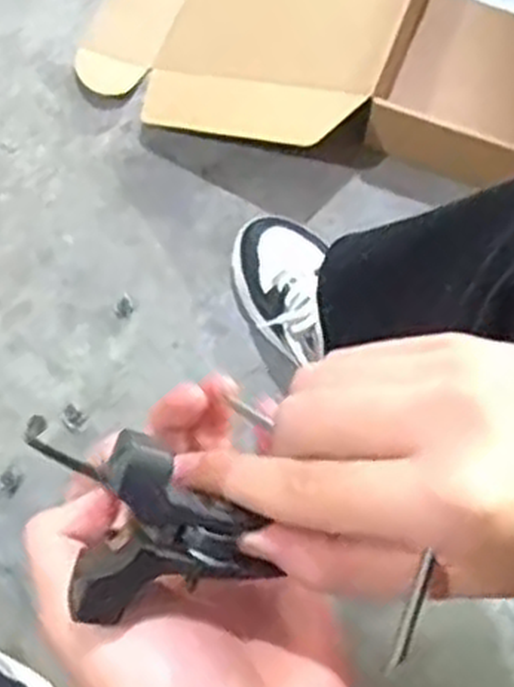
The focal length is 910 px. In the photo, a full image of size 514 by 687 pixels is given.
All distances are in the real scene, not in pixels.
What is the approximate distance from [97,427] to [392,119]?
417mm

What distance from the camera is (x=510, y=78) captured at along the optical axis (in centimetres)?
100.9

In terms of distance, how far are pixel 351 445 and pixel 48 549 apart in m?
0.100

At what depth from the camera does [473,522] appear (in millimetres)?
214

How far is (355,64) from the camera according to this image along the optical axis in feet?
3.130

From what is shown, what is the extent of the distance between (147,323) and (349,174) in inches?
10.37

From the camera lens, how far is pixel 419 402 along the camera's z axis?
231 millimetres

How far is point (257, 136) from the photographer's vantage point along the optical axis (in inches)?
35.39

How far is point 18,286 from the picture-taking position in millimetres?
911

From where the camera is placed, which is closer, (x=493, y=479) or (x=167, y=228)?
(x=493, y=479)

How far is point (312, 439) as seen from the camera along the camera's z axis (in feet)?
0.804

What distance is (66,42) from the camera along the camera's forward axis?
3.292 ft

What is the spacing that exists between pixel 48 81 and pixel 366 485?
86.0 cm

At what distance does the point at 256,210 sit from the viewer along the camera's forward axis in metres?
0.926

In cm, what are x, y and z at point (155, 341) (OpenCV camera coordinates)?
(-9.8, -0.2, 88.5)

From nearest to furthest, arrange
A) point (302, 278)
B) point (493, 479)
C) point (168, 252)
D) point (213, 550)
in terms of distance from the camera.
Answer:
1. point (493, 479)
2. point (213, 550)
3. point (302, 278)
4. point (168, 252)

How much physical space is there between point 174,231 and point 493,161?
0.326 metres

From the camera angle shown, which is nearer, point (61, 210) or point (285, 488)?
point (285, 488)

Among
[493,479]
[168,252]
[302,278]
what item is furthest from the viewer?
[168,252]

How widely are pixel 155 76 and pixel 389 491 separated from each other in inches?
32.03

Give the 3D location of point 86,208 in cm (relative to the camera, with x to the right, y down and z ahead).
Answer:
(-17.6, -14.0, 94.6)

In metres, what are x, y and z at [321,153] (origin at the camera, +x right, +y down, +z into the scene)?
(0.068, -0.199, 0.949)

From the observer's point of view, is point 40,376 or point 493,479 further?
point 40,376
